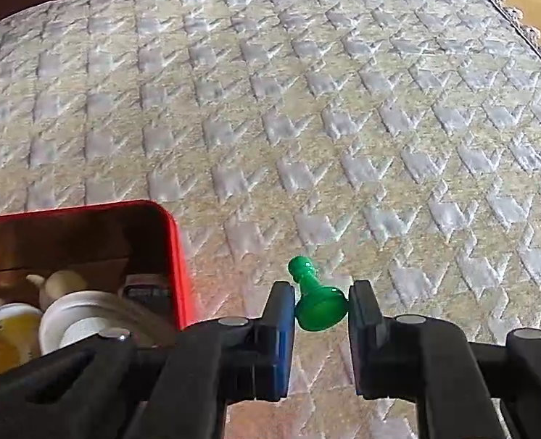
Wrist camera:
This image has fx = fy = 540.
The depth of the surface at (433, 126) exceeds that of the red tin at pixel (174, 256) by 0.138 meters.
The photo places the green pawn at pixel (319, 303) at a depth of 0.143 meters.
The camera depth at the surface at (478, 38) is 0.452 meters.
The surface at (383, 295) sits 0.305 meters from the camera.
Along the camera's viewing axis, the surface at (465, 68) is 0.426 meters out.
